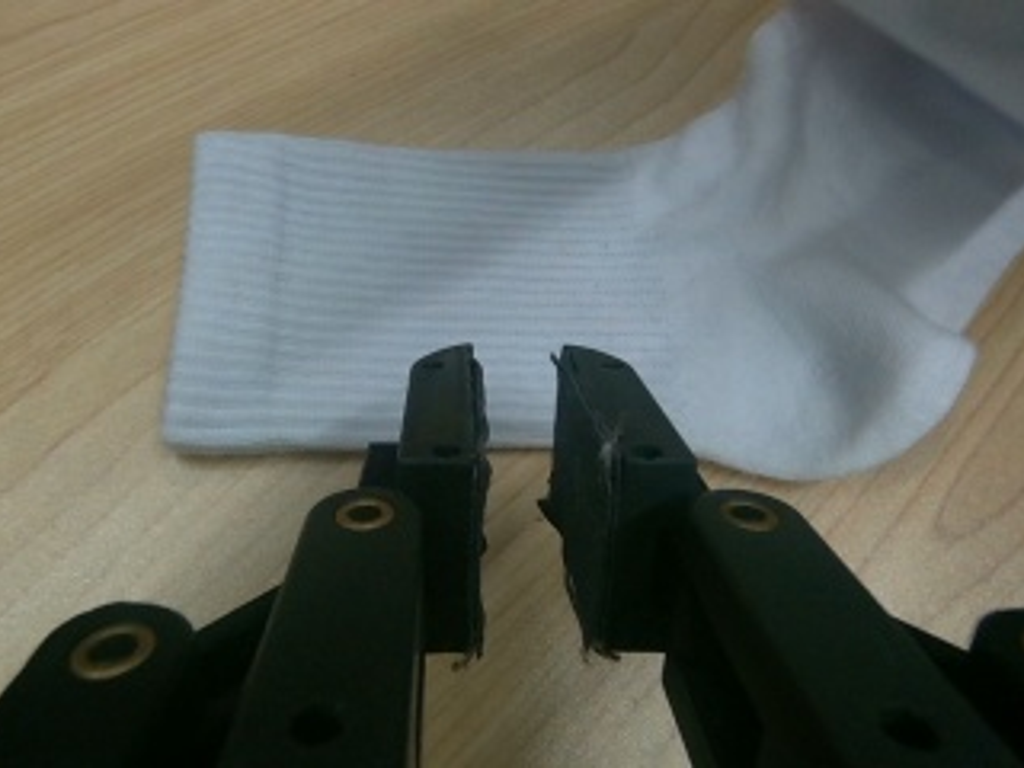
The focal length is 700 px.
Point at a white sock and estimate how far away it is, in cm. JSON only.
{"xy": [494, 260], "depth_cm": 14.6}
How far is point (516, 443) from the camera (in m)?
0.131
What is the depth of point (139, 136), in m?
0.159
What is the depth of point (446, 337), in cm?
13.9
